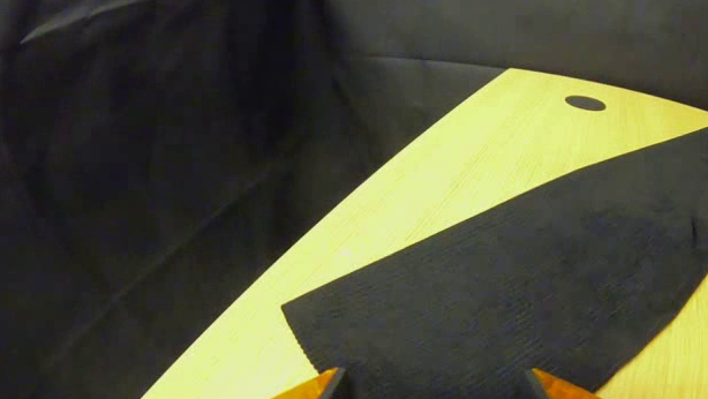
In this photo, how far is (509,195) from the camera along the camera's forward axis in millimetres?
225

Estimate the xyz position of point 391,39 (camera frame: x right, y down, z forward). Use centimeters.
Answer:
(5.5, -35.3, 64.8)

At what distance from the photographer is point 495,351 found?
0.131 m

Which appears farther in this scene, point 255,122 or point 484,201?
point 255,122

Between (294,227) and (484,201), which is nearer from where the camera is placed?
(484,201)

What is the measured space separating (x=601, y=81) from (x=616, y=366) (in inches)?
22.31

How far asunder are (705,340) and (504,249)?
124mm

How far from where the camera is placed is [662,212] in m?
0.173

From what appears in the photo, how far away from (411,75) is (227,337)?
0.641 metres

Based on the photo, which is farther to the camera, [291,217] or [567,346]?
[291,217]

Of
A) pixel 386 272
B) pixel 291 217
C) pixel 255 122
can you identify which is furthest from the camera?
pixel 291 217

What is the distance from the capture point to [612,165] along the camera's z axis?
0.228 m

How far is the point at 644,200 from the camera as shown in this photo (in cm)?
18.7

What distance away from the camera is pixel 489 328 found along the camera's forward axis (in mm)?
142

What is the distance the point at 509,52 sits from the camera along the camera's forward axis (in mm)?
546

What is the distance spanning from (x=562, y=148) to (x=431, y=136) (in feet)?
0.383

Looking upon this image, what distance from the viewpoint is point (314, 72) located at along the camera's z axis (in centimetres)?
70.8

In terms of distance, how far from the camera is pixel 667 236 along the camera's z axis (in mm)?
156

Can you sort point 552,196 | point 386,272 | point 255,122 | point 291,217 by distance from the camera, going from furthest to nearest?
point 291,217 → point 255,122 → point 552,196 → point 386,272

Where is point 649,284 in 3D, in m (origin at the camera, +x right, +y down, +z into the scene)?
(0.148, 0.047, 0.136)

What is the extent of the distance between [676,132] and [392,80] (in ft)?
1.748

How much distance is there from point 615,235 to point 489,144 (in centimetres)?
15.0

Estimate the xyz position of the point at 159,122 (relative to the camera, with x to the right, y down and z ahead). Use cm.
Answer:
(-26.4, -11.8, 43.0)
